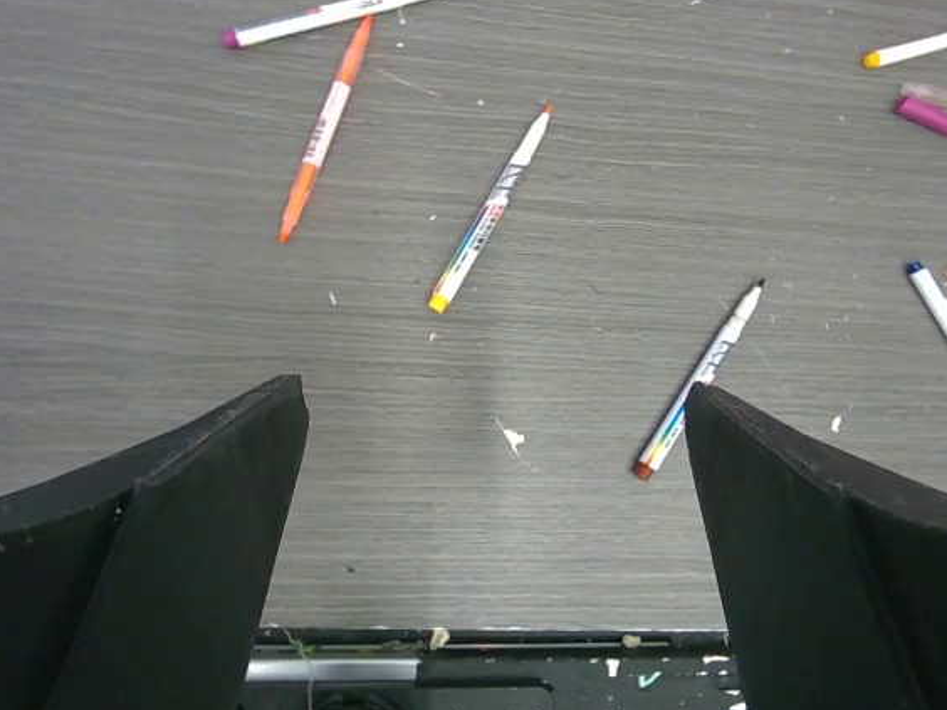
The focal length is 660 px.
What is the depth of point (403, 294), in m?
0.354
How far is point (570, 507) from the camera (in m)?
0.353
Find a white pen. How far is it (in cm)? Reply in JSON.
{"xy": [919, 276], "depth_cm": 39.1}
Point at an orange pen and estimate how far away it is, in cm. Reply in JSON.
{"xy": [326, 125], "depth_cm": 35.1}
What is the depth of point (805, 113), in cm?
40.1
